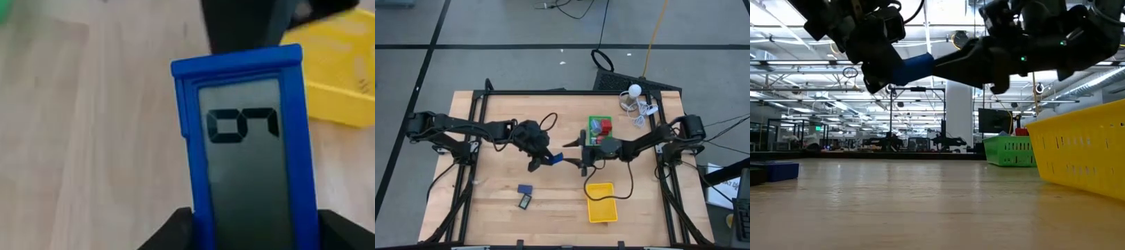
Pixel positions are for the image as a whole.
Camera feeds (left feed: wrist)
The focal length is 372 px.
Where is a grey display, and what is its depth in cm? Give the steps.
Position in the image: (246, 160)
Endpoints: (208, 171), (284, 164)
Apparent span = sqrt((284 - 208)**2 + (171 - 164)**2) = 76 px
True span ~ 2.1 cm
Depth = focal length * true span / apparent span = 372 * 2.1 / 76 = 10.3 cm
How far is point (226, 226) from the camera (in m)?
0.101
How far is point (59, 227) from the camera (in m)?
0.220
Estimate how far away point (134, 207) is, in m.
0.244
